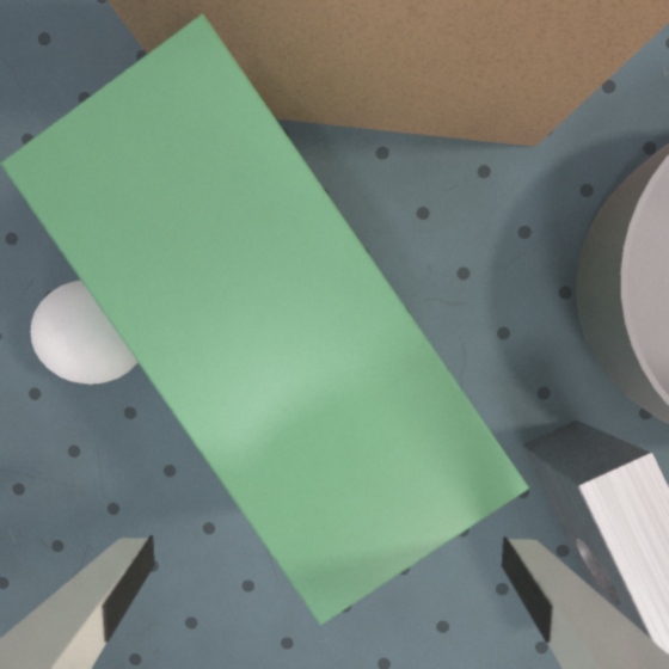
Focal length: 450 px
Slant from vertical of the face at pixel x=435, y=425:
90°
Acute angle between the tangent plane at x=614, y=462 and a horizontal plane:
89°
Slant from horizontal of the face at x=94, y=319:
35°
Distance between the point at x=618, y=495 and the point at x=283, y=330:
12.8 centimetres
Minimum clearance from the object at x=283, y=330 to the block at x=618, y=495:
3.4 centimetres
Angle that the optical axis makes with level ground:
87°
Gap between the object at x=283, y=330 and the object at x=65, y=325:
1.6 centimetres
